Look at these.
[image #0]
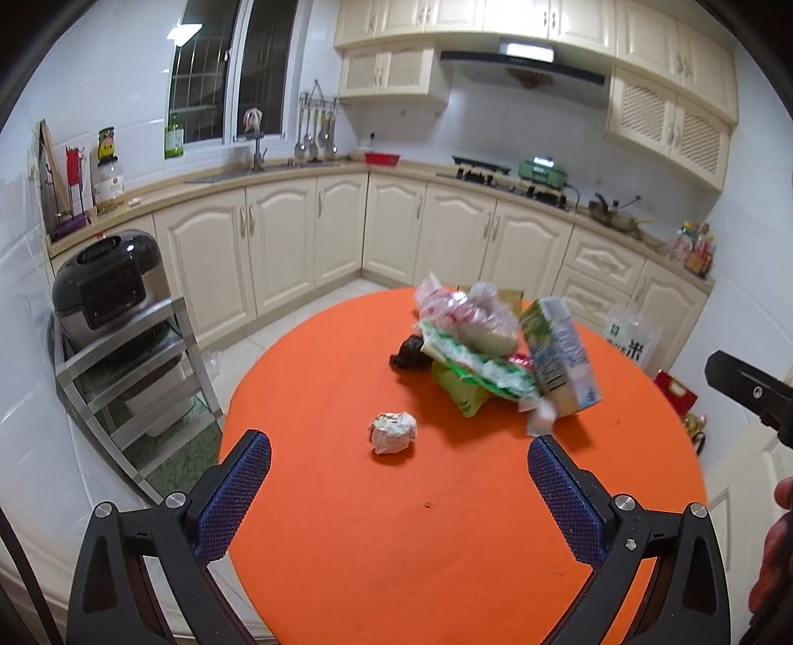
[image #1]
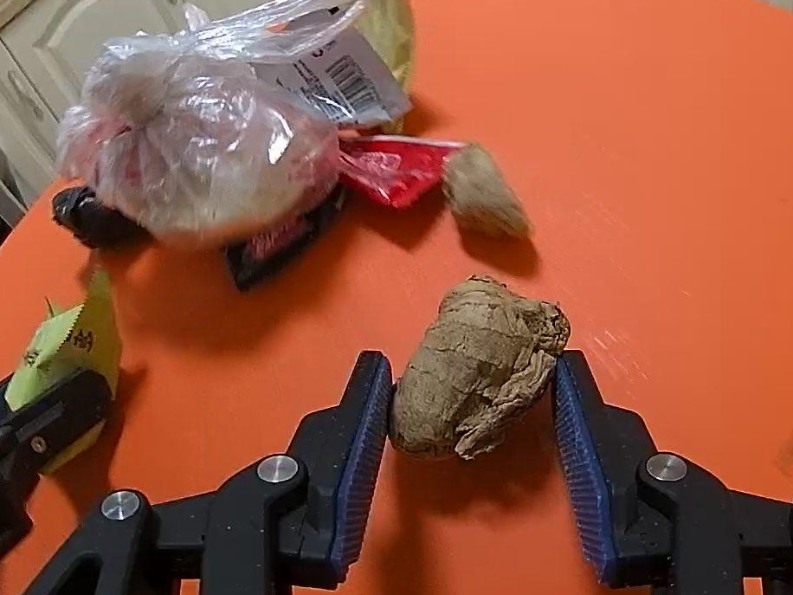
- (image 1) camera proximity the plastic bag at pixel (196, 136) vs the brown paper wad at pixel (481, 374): brown paper wad
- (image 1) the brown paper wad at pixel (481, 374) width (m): 0.03
